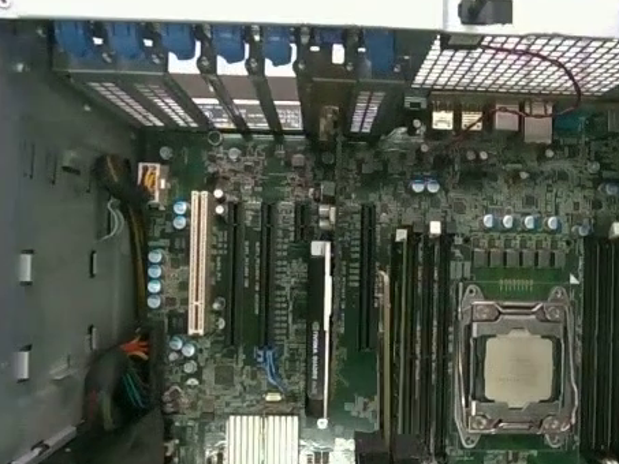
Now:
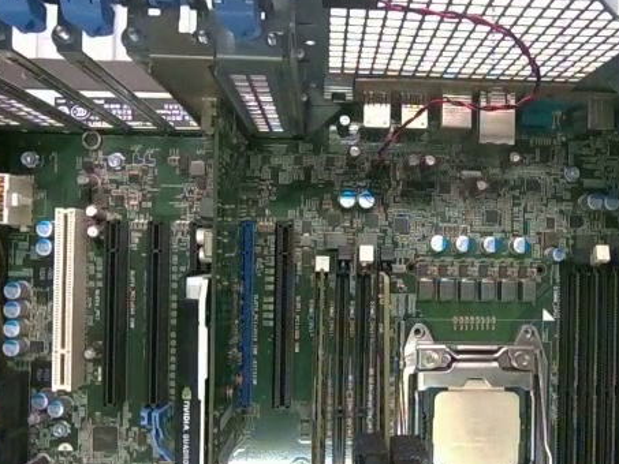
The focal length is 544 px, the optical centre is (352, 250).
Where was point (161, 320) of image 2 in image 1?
[271, 280]
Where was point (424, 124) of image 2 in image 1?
[479, 127]
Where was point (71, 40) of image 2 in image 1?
[257, 67]
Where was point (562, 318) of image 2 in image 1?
[585, 281]
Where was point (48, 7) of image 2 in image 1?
[245, 45]
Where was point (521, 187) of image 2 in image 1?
[553, 177]
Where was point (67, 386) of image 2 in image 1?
[200, 331]
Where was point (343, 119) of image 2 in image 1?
[416, 122]
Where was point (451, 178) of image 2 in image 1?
[498, 169]
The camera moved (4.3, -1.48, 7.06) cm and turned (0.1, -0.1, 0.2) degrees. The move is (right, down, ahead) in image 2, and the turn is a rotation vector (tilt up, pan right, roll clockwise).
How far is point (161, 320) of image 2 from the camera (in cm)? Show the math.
Match in image 1: (271, 280)
Lens distortion: small
Without the rotation = (271, 280) rotated by (-0.1, 0.1, -0.2) degrees = (272, 281)
Parallax in x = 272 − 161 = 111 px
Pixels from centre = 272 − 352 = -80 px
Depth = (focal length × move right − pixels from centre × move ahead) / parallax = (544 × 4.3 − (-80) × 7.06) / 111 = (2339.2 − (-564.8)) / 111 = 2904 / 111 = 26.2 cm
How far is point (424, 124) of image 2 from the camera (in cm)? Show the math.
Match in image 1: (479, 127)
Lens distortion: small
Without the rotation = (479, 127) rotated by (-0.1, 0.1, -0.2) degrees = (480, 128)
Parallax in x = 480 − 424 = 56 px
Pixels from centre = 480 − 352 = 128 px
Depth = (focal length × move right − pixels from centre × move ahead) / parallax = (544 × 4.3 − 128 × 7.06) / 56 = (2339.2 − 903.68) / 56 = 1435.52 / 56 = 25.6 cm
